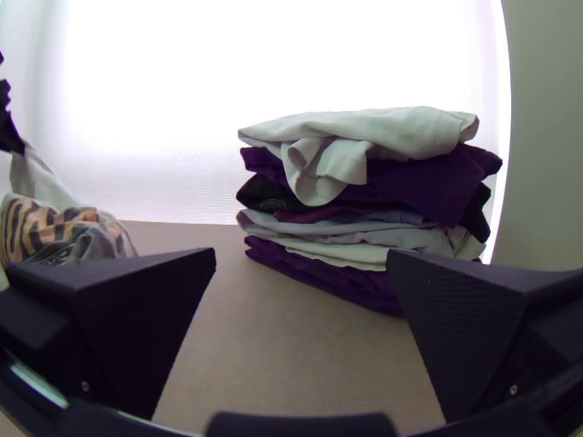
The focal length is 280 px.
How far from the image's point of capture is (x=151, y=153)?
62.3cm

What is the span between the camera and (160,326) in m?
0.071

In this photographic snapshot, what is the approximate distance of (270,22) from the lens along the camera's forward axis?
1.690ft

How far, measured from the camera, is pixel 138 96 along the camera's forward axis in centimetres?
57.6

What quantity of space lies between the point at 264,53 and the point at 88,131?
0.538m

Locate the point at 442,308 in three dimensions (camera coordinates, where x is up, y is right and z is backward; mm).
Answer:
(-26, 41, -65)

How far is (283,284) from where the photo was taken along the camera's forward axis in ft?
1.204

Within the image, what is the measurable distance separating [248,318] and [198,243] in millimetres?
234

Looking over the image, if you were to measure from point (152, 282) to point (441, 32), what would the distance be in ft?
2.512

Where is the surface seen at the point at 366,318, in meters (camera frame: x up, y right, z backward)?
(-0.114, 0.082, -0.290)

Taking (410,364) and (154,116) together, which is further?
(154,116)

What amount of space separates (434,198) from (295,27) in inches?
20.46

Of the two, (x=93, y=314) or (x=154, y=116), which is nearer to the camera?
(x=93, y=314)

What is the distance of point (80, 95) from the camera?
1.865ft

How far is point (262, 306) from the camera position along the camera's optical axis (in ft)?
1.059

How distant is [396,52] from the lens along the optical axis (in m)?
0.532

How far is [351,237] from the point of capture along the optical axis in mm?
307

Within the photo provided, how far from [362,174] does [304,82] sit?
1.344 feet

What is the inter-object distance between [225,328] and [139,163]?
53.7 centimetres

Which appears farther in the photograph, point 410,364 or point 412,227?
point 412,227

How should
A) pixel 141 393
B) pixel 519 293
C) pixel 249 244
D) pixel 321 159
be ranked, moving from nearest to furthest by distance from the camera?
pixel 519 293
pixel 141 393
pixel 321 159
pixel 249 244

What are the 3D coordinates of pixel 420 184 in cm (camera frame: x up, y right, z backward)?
(2.9, 11.9, -23.7)

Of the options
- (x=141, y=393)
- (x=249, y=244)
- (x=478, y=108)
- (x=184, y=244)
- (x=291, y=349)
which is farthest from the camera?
(x=478, y=108)
